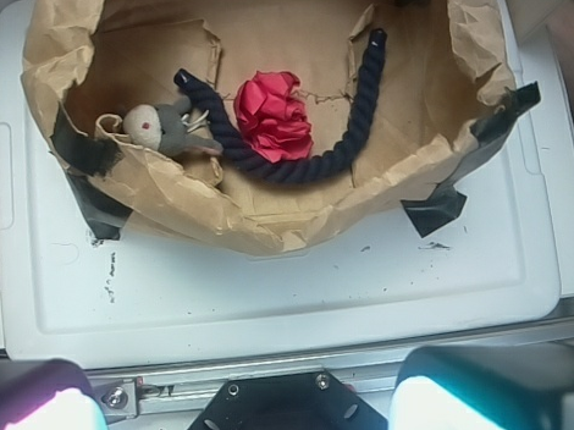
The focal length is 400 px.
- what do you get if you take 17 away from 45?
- 45 minus 17 is 28.
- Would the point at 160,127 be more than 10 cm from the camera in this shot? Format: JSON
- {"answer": true}
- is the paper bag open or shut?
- wide open
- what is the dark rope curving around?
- it curves around the crumpled red thing.
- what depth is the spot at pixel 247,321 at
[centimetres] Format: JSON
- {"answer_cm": 28.2}
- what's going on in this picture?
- a robot's camera looks down at an open brown paper bag taped to a white plastic surface, with a small plush toy, a dark rope and a crumpled red thing inside.
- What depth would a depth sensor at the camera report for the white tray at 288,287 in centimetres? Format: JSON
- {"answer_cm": 28.9}
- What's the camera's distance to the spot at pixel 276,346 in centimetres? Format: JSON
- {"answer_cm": 28.1}
